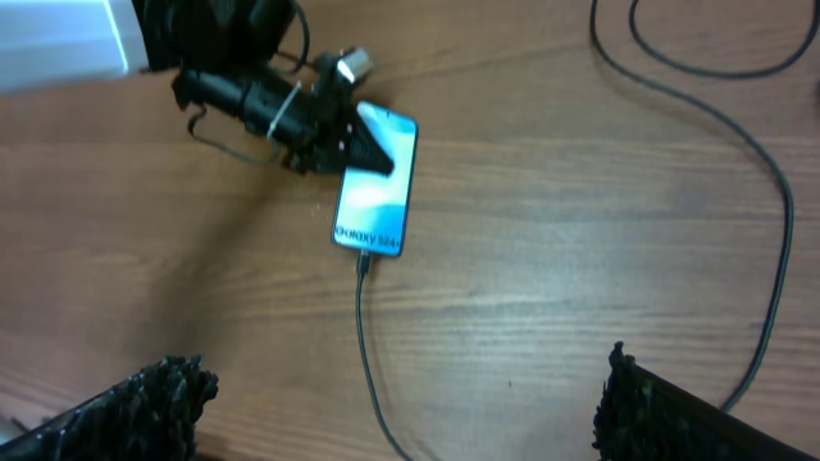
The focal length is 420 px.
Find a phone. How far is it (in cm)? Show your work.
Position in the image: (374, 194)
Edges: (366, 249), (389, 111)
Span in the image = √((389 − 366)² + (249 − 111)²) = 140 px
Physical span ≈ 15.4 cm
Depth = focal length × physical span / span in the image = 420 × 15.4 / 140 = 46.2 cm
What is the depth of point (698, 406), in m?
0.069
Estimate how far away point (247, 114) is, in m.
0.375
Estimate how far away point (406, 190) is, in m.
0.445
